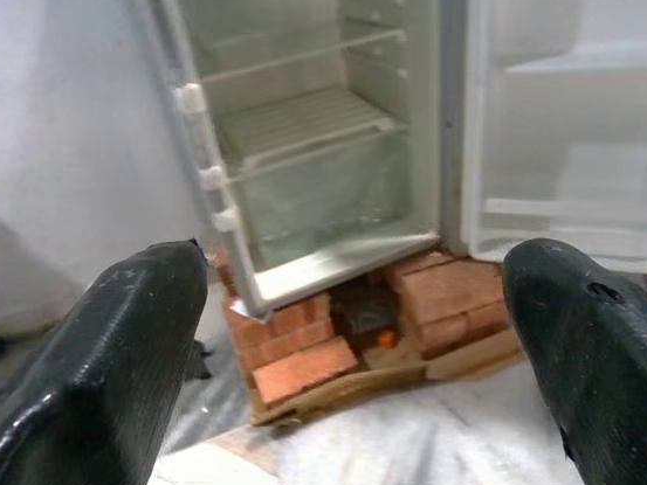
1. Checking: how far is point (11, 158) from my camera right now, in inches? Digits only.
40.0
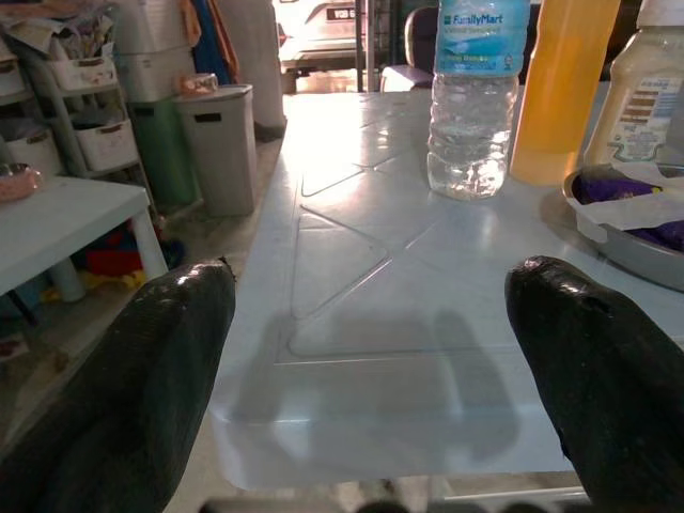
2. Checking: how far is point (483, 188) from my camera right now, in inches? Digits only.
13.9
